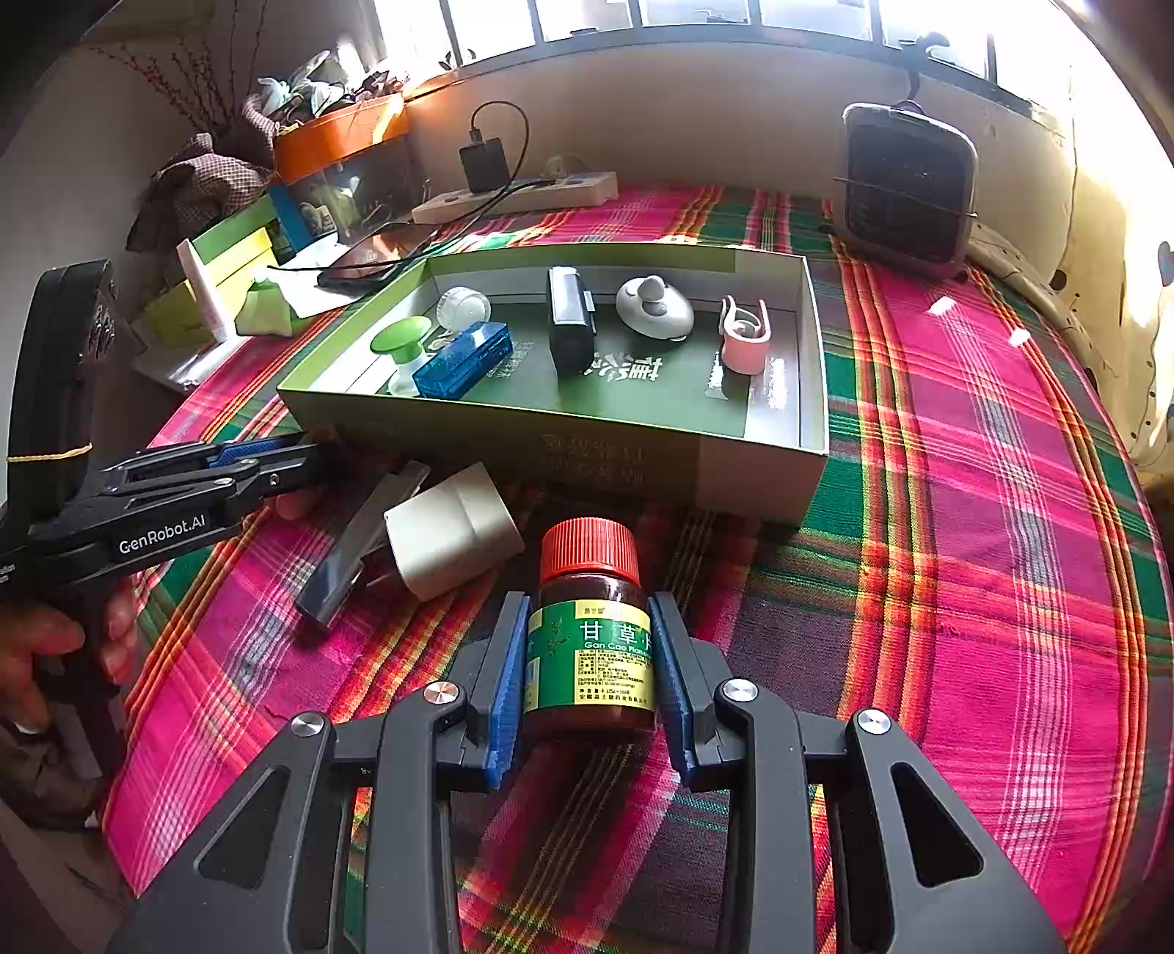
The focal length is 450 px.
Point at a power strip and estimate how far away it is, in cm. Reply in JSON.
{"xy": [580, 190], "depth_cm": 39.5}
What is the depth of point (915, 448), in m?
0.149
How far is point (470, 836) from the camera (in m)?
0.092
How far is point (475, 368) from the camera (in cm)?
20.9
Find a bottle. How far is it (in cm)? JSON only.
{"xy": [588, 634], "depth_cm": 9.7}
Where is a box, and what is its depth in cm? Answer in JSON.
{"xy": [621, 425], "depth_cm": 13.0}
